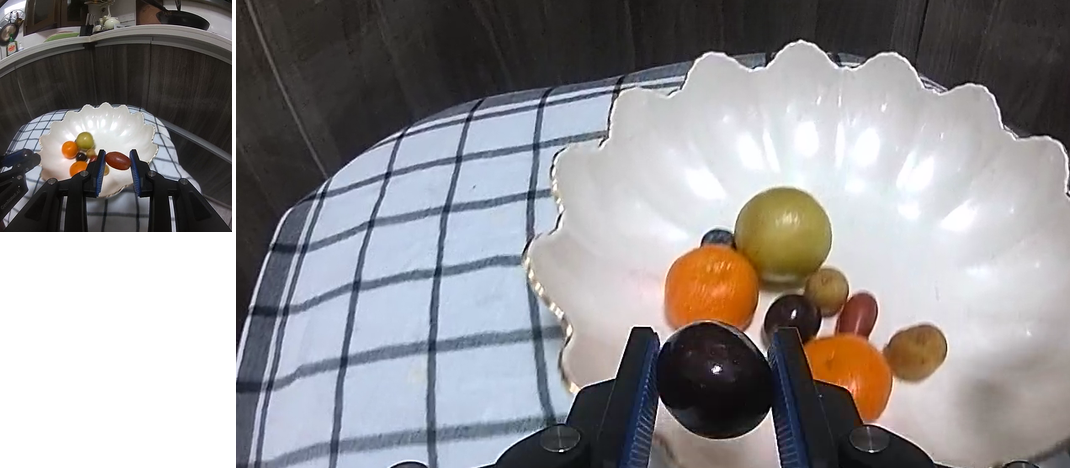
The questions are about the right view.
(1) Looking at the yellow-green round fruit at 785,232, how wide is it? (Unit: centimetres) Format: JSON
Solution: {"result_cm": 4.4}
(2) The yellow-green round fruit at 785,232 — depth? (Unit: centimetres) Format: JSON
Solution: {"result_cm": 24.3}
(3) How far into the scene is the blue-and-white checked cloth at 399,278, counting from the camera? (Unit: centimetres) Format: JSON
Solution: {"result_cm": 27.6}
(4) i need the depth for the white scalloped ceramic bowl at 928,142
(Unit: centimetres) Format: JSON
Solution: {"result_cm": 30.9}
